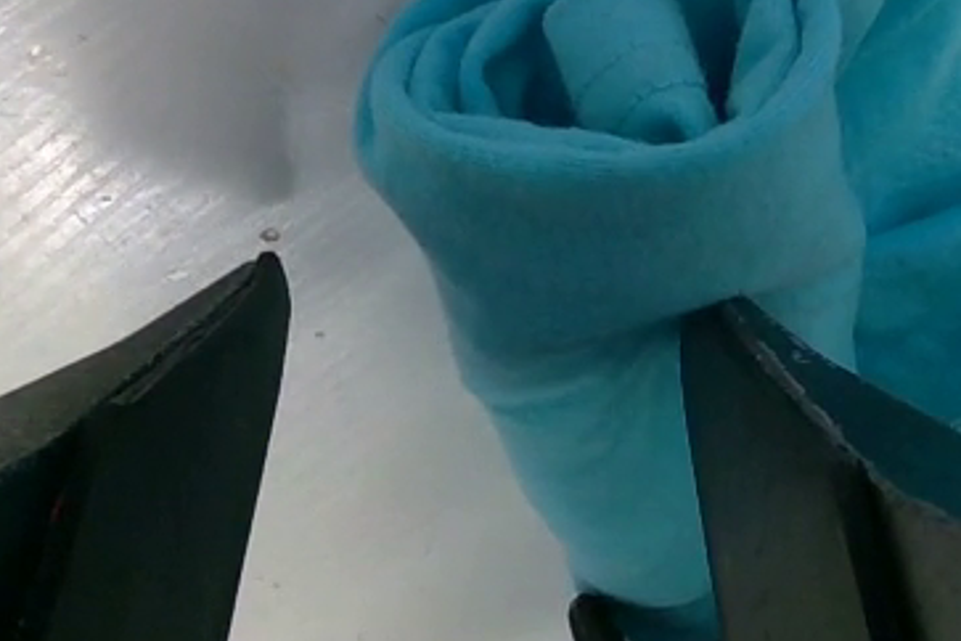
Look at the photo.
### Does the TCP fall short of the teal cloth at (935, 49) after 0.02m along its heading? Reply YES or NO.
YES.

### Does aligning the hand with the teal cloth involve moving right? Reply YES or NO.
YES.

